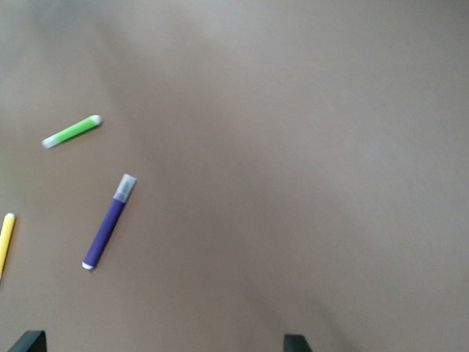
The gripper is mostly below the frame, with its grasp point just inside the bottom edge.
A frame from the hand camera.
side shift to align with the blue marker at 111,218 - left 9.3 cm
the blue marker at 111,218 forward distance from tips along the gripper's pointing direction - 35.1 cm
